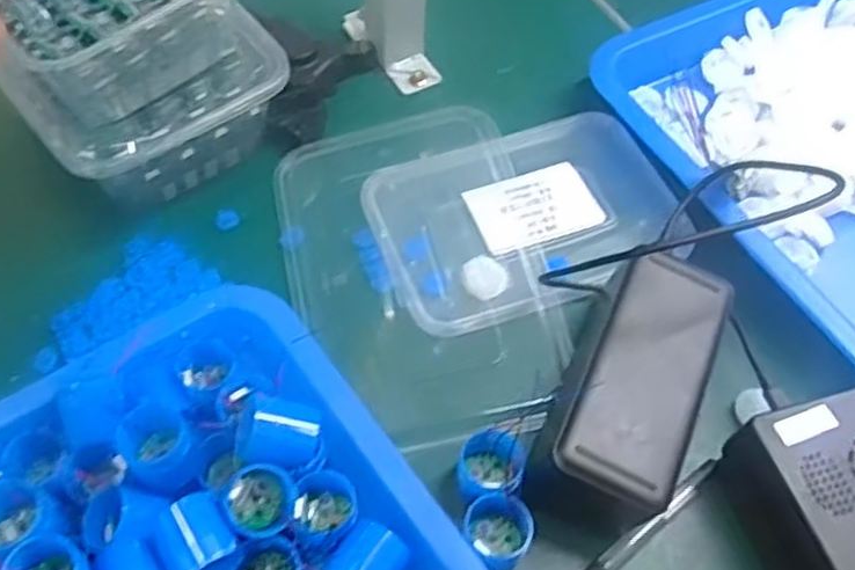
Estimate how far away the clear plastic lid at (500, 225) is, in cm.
45.9
